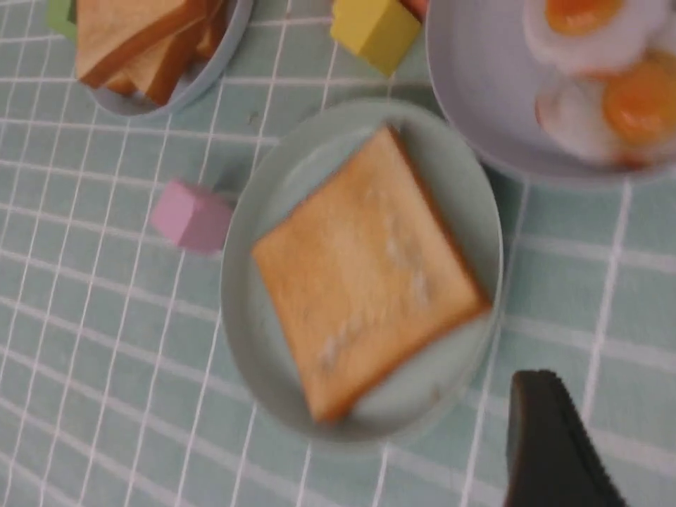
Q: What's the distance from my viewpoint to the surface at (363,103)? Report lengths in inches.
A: 14.5
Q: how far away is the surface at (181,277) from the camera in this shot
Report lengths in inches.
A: 18.5
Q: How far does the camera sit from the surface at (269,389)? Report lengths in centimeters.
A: 38.9
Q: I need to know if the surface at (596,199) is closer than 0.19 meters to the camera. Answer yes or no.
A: no
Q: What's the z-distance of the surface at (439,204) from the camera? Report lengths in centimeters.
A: 34.6
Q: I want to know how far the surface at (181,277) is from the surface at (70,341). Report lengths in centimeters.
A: 13.5
